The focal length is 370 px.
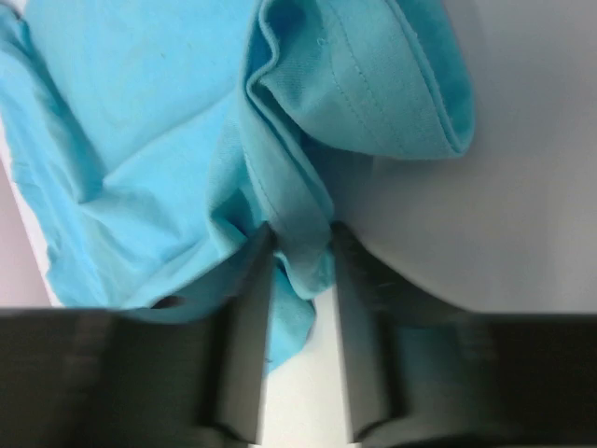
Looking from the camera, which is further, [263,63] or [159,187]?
[159,187]

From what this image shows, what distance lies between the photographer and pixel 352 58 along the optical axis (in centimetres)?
8.9

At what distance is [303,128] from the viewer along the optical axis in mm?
105

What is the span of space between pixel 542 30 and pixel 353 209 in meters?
0.078

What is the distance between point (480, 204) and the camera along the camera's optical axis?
0.357 feet

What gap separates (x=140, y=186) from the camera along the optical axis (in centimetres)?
23.4

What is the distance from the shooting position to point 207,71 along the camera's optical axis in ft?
0.560

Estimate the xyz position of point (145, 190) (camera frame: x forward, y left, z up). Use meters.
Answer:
(0.232, 0.100, 0.022)

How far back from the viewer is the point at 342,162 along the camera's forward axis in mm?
140

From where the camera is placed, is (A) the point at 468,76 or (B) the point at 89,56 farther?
(B) the point at 89,56

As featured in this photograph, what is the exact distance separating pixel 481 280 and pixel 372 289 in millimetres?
57

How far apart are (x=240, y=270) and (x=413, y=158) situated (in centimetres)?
5.8

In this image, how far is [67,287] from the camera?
40.7 centimetres

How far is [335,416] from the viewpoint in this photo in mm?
182

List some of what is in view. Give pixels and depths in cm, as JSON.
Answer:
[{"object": "teal t-shirt", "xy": [140, 121], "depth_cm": 22.2}]

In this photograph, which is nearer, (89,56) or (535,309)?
(535,309)

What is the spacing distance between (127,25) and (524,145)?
21.1 centimetres

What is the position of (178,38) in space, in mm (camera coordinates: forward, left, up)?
(175, 60, 91)
